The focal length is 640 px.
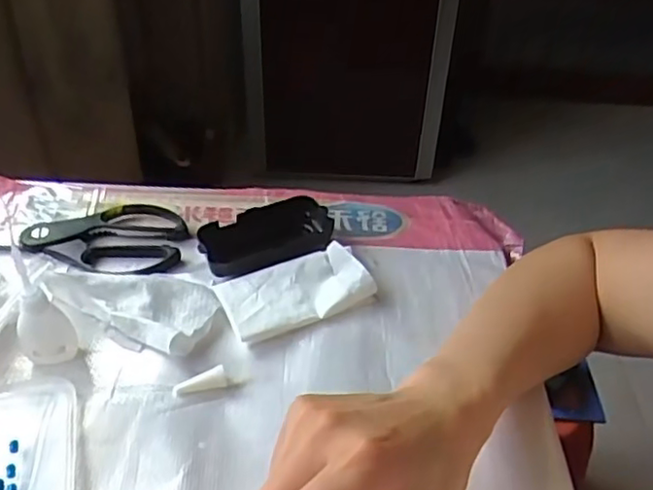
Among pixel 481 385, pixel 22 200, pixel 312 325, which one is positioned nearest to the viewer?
pixel 481 385

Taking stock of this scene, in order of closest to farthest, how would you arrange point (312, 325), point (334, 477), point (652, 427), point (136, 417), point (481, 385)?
point (334, 477)
point (481, 385)
point (136, 417)
point (312, 325)
point (652, 427)

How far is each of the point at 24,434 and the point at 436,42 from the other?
6.276 feet

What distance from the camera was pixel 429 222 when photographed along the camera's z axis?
1.953ft

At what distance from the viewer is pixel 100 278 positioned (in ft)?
1.565

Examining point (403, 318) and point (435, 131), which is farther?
point (435, 131)

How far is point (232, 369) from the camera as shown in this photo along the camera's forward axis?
0.447 meters

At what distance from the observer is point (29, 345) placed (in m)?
0.435

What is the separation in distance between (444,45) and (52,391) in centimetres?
196.9

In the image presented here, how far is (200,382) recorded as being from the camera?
427 millimetres

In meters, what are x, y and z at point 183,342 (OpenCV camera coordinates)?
(-0.102, 0.069, 0.451)

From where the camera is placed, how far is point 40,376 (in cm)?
43.5

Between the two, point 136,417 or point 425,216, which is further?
point 425,216

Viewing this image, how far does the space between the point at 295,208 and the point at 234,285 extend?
0.340 ft

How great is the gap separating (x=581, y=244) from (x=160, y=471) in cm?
34.2

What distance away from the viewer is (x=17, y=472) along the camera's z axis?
378mm

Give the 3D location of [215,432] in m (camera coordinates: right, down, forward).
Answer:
(-0.071, 0.120, 0.407)

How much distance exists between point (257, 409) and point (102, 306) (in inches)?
5.65

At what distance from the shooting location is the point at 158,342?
445 millimetres

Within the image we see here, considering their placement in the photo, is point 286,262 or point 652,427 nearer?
point 286,262

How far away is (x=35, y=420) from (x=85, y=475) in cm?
5.4

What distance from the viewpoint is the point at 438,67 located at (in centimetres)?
216.6

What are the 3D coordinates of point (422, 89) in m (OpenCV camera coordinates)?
(0.300, -0.486, 1.992)
